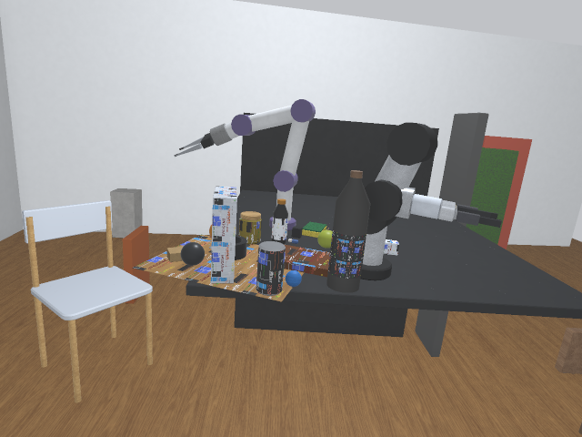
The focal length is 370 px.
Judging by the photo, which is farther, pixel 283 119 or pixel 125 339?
pixel 125 339

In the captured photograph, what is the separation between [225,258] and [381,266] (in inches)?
17.72

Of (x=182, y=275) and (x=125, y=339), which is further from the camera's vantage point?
(x=125, y=339)

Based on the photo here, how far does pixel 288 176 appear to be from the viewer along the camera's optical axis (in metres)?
1.409

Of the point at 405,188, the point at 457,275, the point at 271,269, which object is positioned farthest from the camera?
the point at 457,275

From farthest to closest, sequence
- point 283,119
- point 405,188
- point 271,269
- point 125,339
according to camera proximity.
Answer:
point 125,339 > point 283,119 > point 405,188 > point 271,269

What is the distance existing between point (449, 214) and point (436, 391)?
1.515 m

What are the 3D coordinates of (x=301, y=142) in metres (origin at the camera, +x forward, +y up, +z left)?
(1.396, 0.287, -0.040)

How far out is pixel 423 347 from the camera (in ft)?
7.926

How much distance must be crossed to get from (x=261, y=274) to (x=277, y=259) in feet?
0.188

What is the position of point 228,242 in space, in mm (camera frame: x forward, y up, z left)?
(928, -61, 157)

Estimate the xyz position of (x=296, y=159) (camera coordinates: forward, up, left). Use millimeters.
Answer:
(1412, 224, -19)

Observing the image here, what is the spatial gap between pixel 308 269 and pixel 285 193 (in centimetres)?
46.0

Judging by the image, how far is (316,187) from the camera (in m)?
2.237

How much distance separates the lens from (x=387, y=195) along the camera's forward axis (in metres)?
0.949

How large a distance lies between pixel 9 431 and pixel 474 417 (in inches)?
83.71

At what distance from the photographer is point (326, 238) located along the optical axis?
126.4 centimetres

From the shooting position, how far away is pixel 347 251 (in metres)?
0.931

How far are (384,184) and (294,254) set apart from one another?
0.360 metres

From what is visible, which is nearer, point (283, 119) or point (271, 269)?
point (271, 269)

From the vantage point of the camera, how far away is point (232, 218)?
2.994 ft

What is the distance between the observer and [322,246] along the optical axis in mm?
1283

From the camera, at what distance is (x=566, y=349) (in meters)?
2.230
